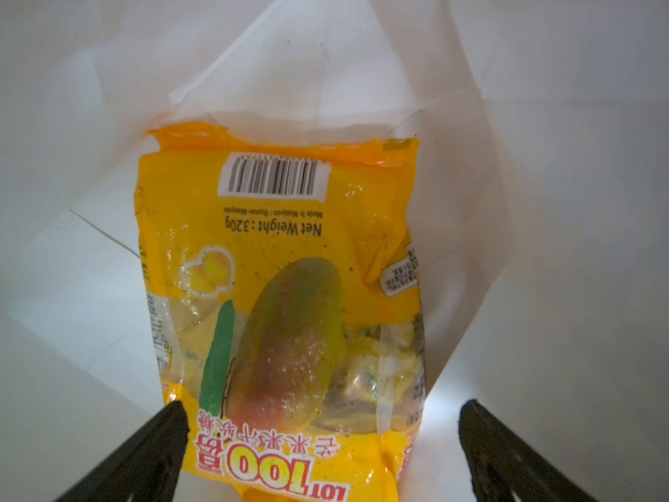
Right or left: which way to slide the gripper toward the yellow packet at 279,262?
Left
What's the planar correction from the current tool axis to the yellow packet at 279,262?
2.2 cm left / 3.1 cm up
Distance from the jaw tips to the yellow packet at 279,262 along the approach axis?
Roughly 4.2 cm
